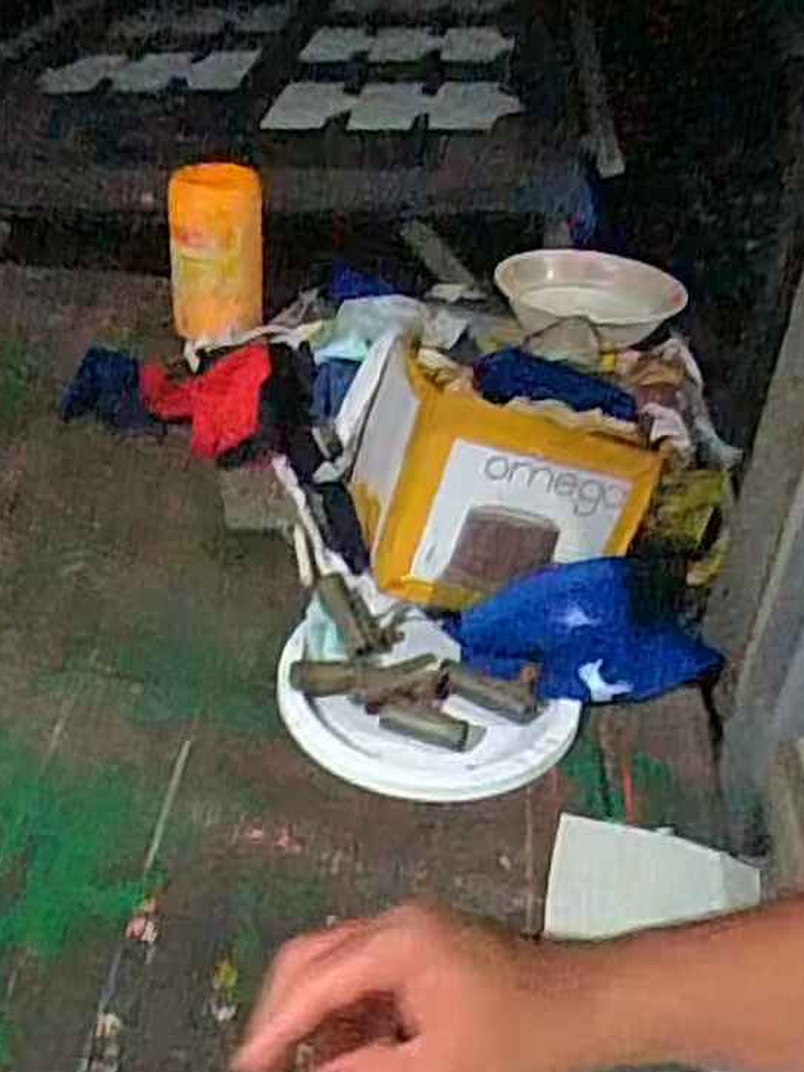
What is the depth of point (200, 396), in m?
0.99
